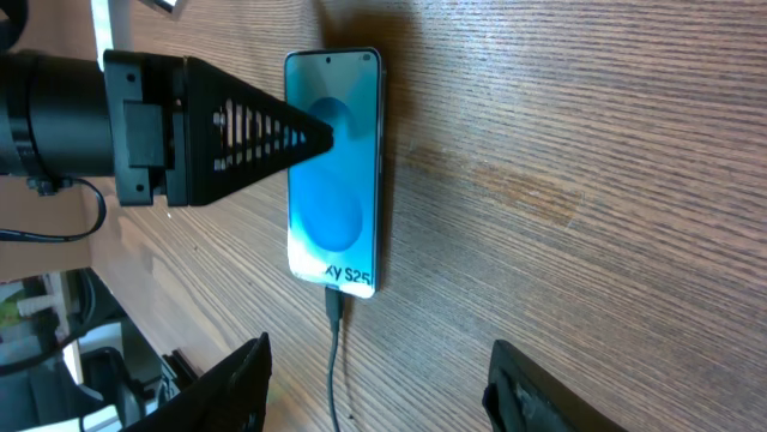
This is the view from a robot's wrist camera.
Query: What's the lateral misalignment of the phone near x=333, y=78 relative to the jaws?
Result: 2.7 cm to the left
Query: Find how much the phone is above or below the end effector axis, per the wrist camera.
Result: 5.0 cm up
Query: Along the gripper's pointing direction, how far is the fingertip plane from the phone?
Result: approx. 16.0 cm
